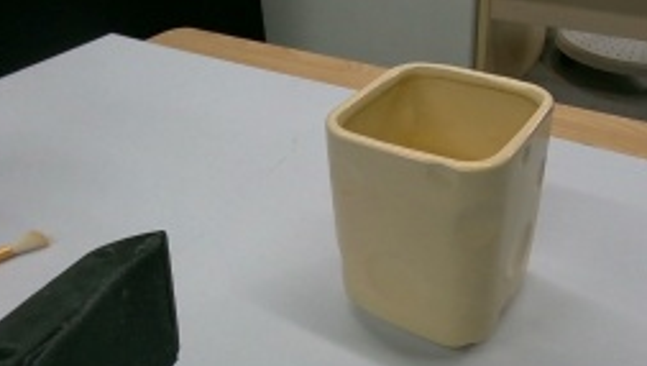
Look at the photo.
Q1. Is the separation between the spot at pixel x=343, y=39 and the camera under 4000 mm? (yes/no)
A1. yes

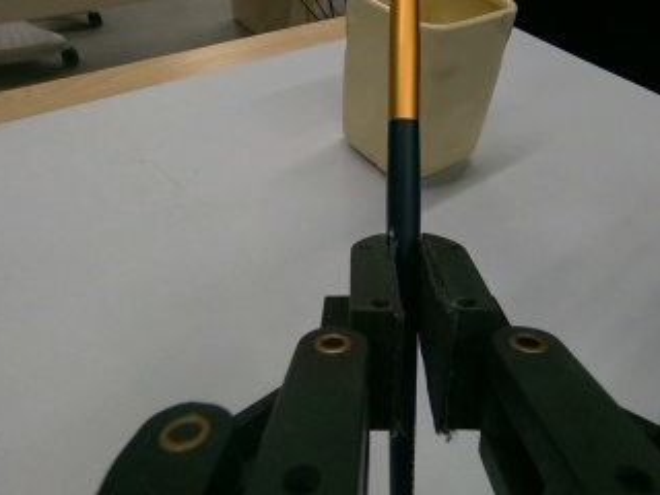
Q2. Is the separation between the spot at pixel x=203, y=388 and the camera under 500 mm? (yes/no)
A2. yes

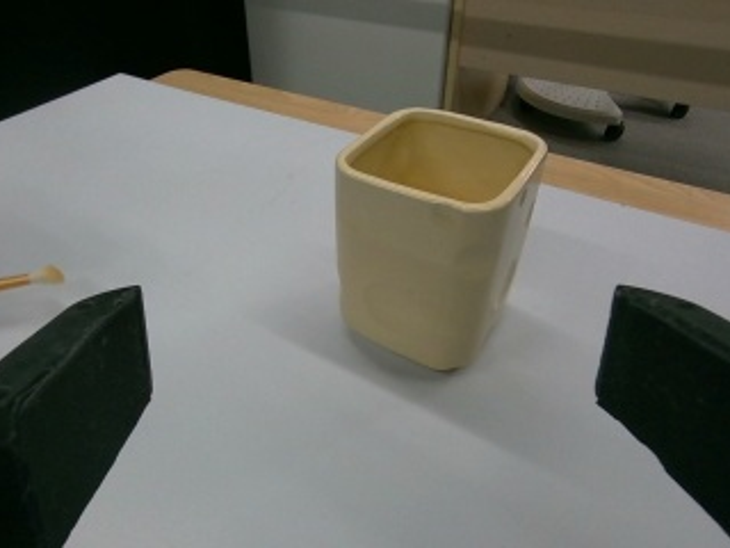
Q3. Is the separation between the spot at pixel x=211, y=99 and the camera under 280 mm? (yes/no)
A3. no

